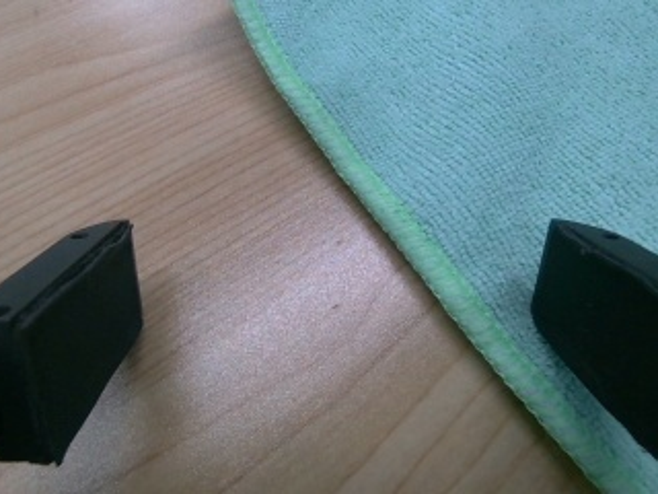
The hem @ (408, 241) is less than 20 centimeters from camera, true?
yes
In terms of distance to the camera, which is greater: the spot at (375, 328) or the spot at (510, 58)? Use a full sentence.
Of the spot at (375, 328) and the spot at (510, 58), the more distant from the viewpoint is the spot at (510, 58).
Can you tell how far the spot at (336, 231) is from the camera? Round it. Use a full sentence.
The spot at (336, 231) lies at roughly 11 centimeters from the camera.
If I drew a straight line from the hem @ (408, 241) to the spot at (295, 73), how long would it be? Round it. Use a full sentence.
The real-world distance between the hem @ (408, 241) and the spot at (295, 73) is approximately 6 centimeters.
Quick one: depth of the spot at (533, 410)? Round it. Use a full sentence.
In this image, the depth of the spot at (533, 410) is roughly 9 centimeters.
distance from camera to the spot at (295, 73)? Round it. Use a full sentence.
From the lens, the spot at (295, 73) is about 12 centimeters away.
